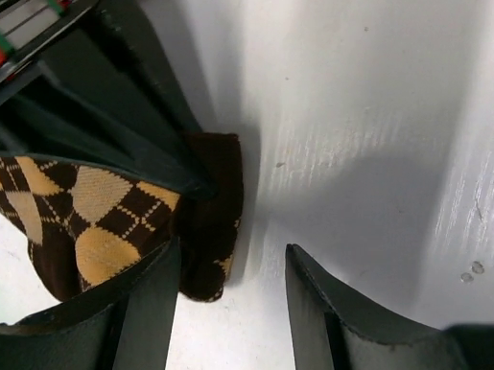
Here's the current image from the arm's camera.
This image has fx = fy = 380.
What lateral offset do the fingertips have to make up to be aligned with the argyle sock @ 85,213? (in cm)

It's 8.3 centimeters left.

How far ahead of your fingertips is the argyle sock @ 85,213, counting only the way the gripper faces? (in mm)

Close to 44 millimeters.

